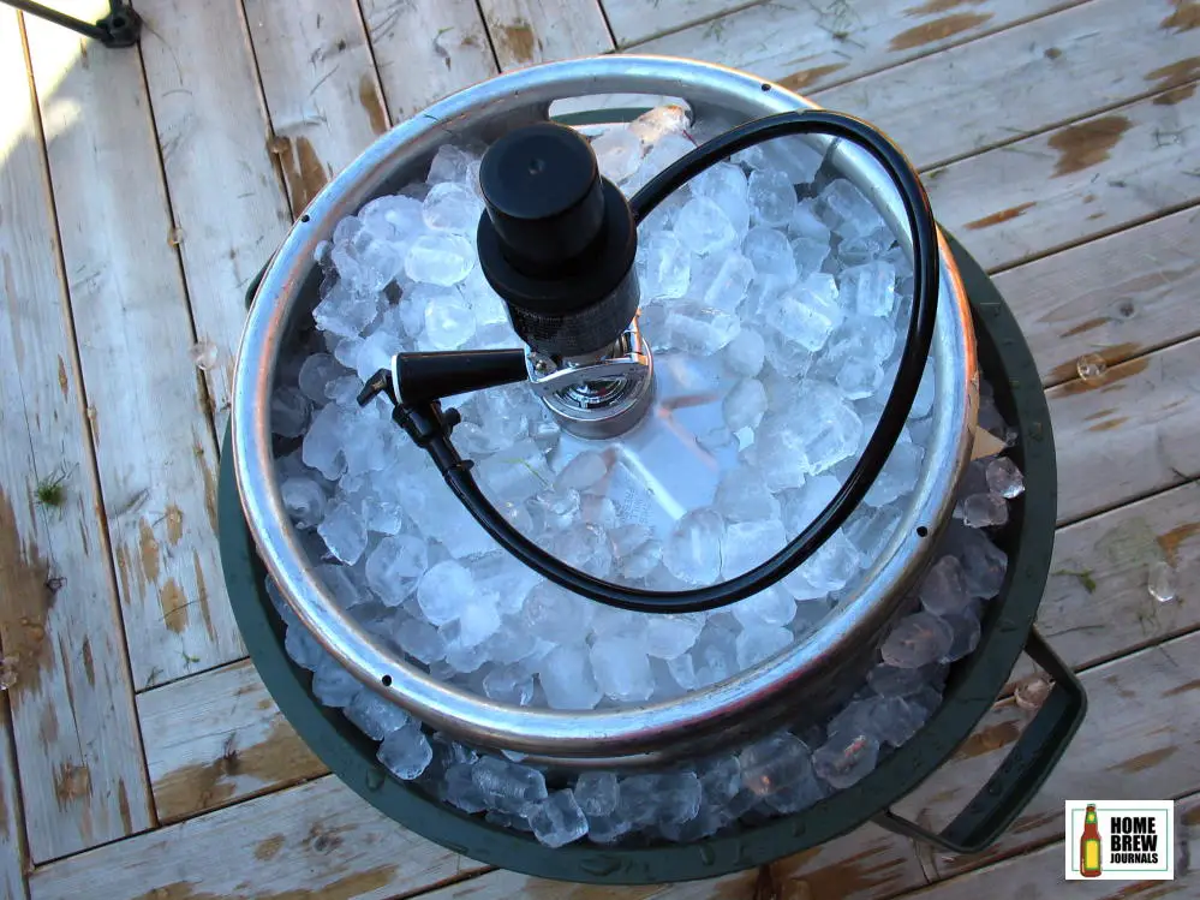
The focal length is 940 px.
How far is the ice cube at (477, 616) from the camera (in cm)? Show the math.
Edge pixels: (480, 592), (480, 644)
Actual span ≈ 4.3 cm
Apparent span = 644 - 592 = 52 px
Distance from the camera = focal length * actual span / apparent span = 940 * 4.3 / 52 = 77.7 cm
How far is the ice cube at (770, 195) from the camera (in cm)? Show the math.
Edge pixels: (773, 169), (773, 228)
Actual span ≈ 5.6 cm
Apparent span = 228 - 169 = 59 px
Distance from the camera = focal length * actual span / apparent span = 940 * 5.6 / 59 = 89.2 cm
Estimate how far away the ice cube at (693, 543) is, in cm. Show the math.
Edge pixels: (695, 510), (695, 587)
Actual span ≈ 6.1 cm
Apparent span = 587 - 510 = 77 px
Distance from the camera = focal length * actual span / apparent span = 940 * 6.1 / 77 = 74.5 cm
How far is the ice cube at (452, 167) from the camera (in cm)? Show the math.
Edge pixels: (430, 163), (478, 163)
Actual span ≈ 4.5 cm
Apparent span = 478 - 430 = 48 px
Distance from the camera = focal length * actual span / apparent span = 940 * 4.5 / 48 = 88.1 cm
